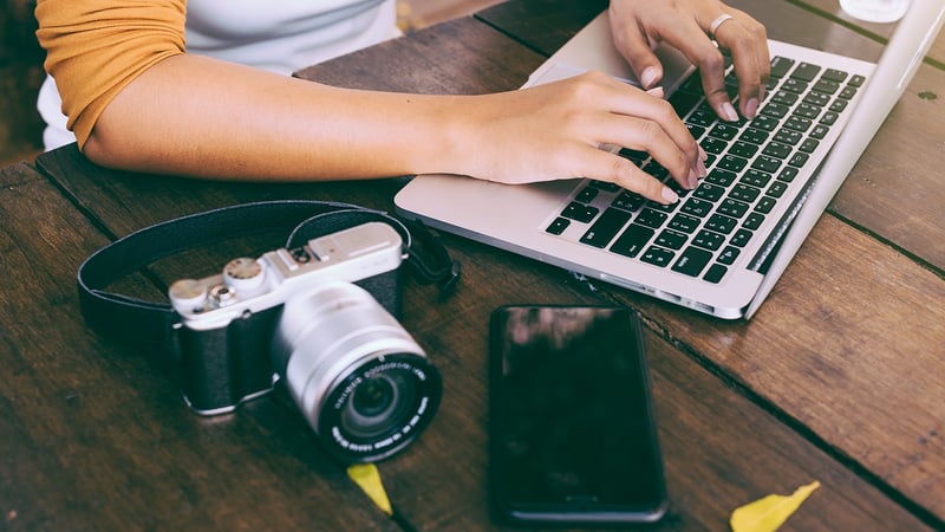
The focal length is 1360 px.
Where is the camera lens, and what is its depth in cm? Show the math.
Location: (353, 372)
Edges: (299, 294), (405, 443)
Size in pixels = sqrt((405 - 299)**2 + (443 - 294)**2) = 183 px
True size ~ 8.8 cm
Distance from the camera = focal length * true size / size in pixels = 1360 * 8.8 / 183 = 65.4 cm
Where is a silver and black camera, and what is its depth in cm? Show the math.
Location: (311, 341)
Edges: (169, 291), (441, 385)
Size in pixels = sqrt((441 - 169)**2 + (385 - 291)**2) = 288 px
True size ~ 14.0 cm
Distance from the camera = focal length * true size / size in pixels = 1360 * 14.0 / 288 = 66.1 cm
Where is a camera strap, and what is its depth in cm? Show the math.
Location: (226, 228)
Edges: (80, 285), (431, 232)
Size in pixels = sqrt((431 - 80)**2 + (285 - 232)**2) = 355 px
True size ~ 19.7 cm
Distance from the camera = focal length * true size / size in pixels = 1360 * 19.7 / 355 = 75.5 cm
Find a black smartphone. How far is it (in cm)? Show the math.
Location: (572, 419)
Edges: (548, 305), (591, 523)
Size in pixels = sqrt((591 - 548)**2 + (523 - 305)**2) = 222 px
True size ~ 10.9 cm
Distance from the camera = focal length * true size / size in pixels = 1360 * 10.9 / 222 = 66.8 cm
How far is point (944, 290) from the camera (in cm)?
77.6
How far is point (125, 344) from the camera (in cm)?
71.8
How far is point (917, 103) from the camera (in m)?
0.940
